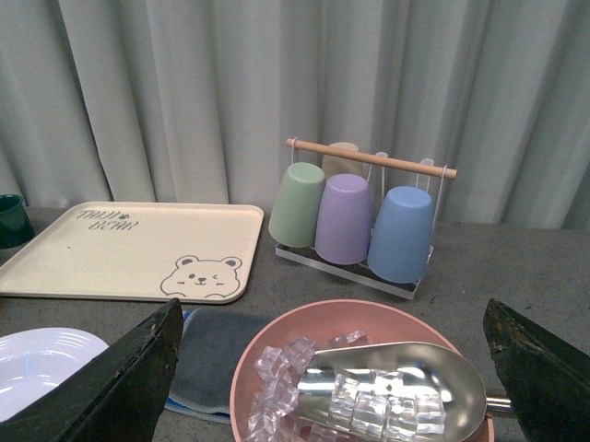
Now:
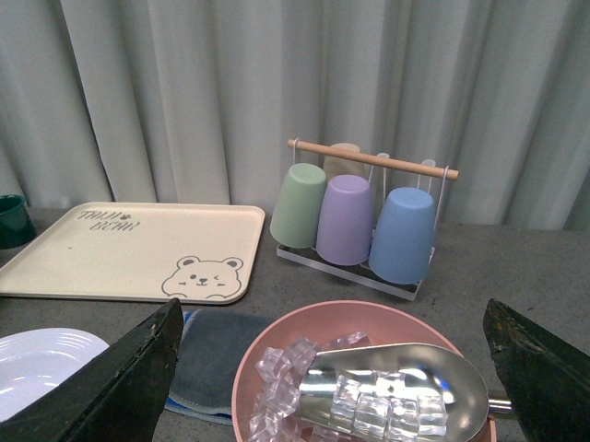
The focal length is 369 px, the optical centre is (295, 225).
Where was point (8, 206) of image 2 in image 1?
[7, 206]
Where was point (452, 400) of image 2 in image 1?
[450, 398]
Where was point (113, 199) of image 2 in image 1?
[112, 198]
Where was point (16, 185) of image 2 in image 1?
[14, 185]
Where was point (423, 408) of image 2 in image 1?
[421, 406]
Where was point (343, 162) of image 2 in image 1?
[341, 161]
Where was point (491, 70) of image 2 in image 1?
[490, 69]
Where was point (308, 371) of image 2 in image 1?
[306, 370]
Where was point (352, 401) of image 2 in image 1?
[350, 400]
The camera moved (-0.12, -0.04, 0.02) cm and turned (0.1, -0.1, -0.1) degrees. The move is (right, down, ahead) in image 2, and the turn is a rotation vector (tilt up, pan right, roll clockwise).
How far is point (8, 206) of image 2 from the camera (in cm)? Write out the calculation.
Same point in image 1: (7, 206)
Lens distortion: small
Corrected for the turn = (7, 206) rotated by (-0.1, 0.1, 0.1) degrees = (8, 206)
Shift in x = 8 − 8 = 0 px, too small to triangulate
Estimated depth ≈ 64.7 cm
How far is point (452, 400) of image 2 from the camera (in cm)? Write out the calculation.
Same point in image 1: (450, 398)
Lens distortion: small
Corrected for the turn = (450, 398) rotated by (-0.1, 0.1, 0.1) degrees = (451, 399)
Shift in x = 451 − 452 = -1 px, too small to triangulate
Estimated depth ≈ 28.0 cm
